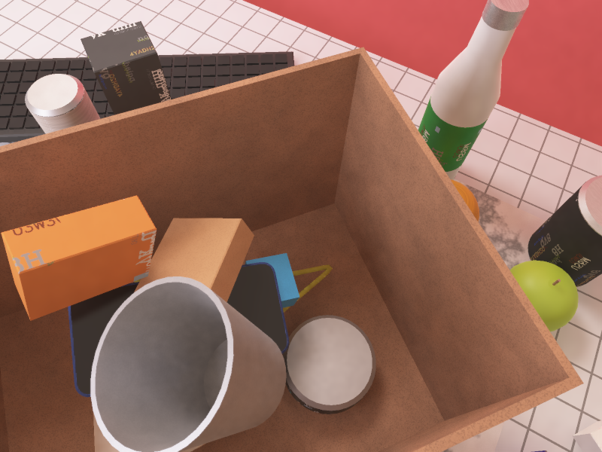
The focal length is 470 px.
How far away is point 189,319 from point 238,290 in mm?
94

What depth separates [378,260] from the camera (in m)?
0.460

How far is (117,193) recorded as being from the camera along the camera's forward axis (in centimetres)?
37.4

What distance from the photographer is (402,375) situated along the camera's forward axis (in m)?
0.450

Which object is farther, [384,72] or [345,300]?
[384,72]

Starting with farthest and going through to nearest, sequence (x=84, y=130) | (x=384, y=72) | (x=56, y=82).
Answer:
(x=384, y=72)
(x=56, y=82)
(x=84, y=130)

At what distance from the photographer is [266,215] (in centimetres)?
50.1

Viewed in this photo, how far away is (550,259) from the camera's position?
47.8 centimetres

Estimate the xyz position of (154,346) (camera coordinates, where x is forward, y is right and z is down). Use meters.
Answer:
(0.270, -0.084, 0.069)

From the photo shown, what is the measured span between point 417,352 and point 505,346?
0.518 ft

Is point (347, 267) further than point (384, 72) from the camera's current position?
No

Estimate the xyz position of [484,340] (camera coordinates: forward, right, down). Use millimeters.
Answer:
(312, 122, 76)

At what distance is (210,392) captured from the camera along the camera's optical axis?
29.5cm

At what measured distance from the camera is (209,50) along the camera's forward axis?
0.655 metres

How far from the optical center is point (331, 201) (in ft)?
1.744

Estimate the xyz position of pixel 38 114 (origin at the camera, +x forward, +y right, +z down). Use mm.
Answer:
(426, -239, -101)

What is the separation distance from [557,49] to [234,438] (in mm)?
637

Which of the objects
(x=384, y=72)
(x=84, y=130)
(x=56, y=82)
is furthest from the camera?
(x=384, y=72)

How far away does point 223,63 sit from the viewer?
61.8 centimetres

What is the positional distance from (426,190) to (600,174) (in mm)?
378

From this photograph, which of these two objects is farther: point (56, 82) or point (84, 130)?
point (56, 82)

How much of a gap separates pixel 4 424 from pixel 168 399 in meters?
0.252

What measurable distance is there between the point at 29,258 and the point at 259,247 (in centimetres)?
27.3
